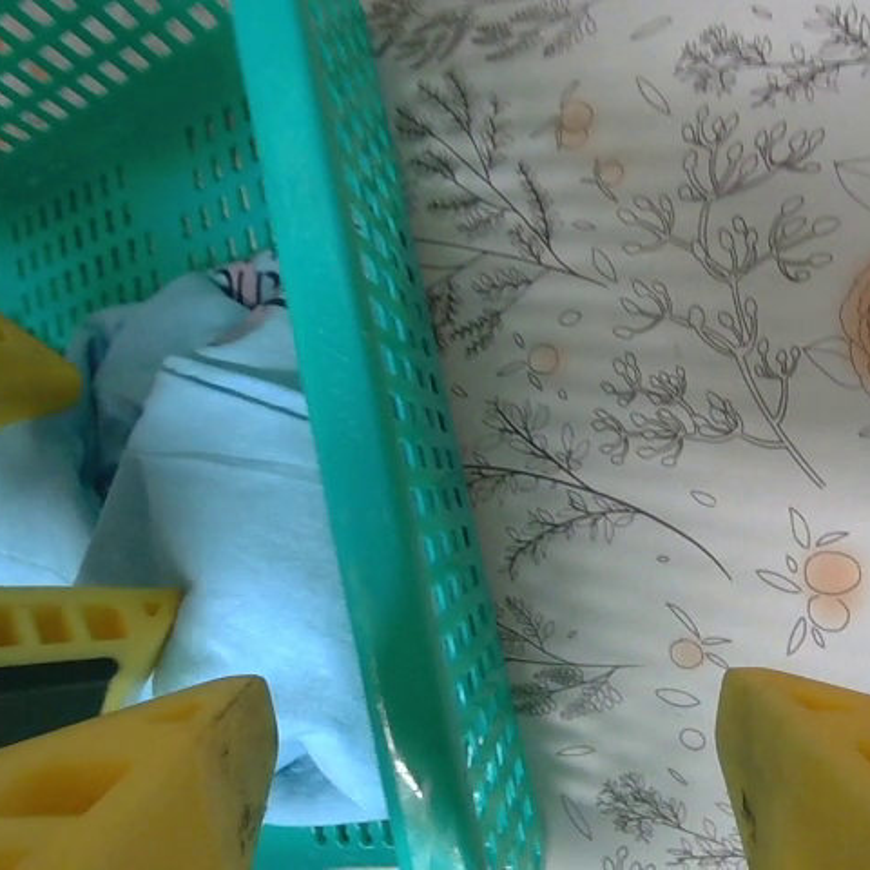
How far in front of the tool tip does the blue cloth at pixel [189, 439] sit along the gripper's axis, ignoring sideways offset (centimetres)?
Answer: 8.6
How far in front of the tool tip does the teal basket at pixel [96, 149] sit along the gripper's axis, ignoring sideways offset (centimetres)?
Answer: 22.5
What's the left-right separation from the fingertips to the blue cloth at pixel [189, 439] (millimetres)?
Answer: 73 to the left
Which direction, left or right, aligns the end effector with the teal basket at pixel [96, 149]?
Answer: left
